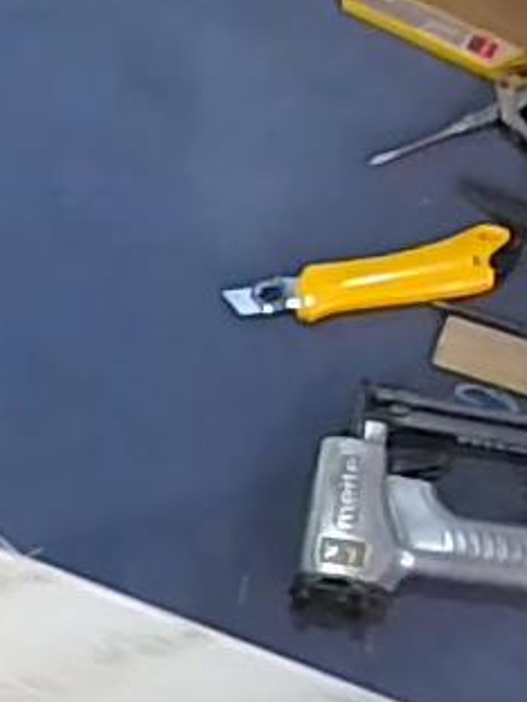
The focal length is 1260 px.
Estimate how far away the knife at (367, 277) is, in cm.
75.4
